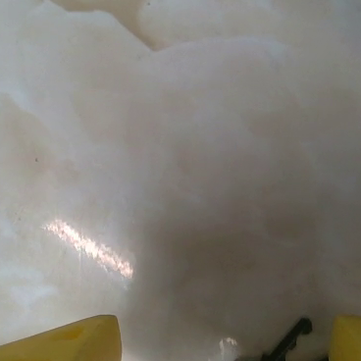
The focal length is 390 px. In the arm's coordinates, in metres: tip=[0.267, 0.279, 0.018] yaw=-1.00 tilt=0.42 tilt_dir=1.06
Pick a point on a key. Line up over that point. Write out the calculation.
Key: pixel (289, 343)
Spot straight below the gripper: (232, 319)
Offset right in the picture ≈ 0.016 m
Offset up in the picture ≈ -0.005 m
Picture right, in the arm's axes = (cos(yaw), sin(yaw)) = (cos(-1.00), sin(-1.00)) = (0.540, -0.841)
Picture up, in the arm's axes = (-sin(yaw), cos(yaw)) = (0.841, 0.540)
Move = offset right × picture right + offset up × picture up = 0.016 × (0.540, -0.841) + (-0.005) × (0.841, 0.540) = (0.004, -0.016) m
New position = tip + move = (0.267, 0.279) + (0.004, -0.016) = (0.271, 0.263) m
Length of the move = √(0.004² + (-0.016)²) = 0.016 m
Already lined up (within 0.02 m)? 0.016 < 0.02, so yes
